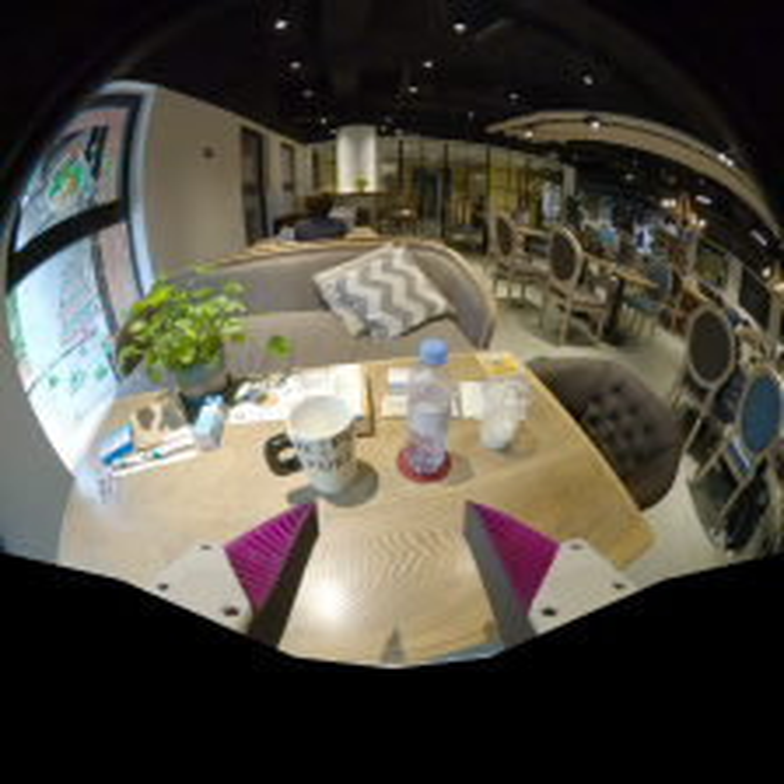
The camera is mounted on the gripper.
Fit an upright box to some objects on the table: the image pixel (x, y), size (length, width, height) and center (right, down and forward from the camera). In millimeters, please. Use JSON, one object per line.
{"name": "white mug", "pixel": [320, 428], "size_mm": [118, 91, 129], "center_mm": [-111, 83, 429]}

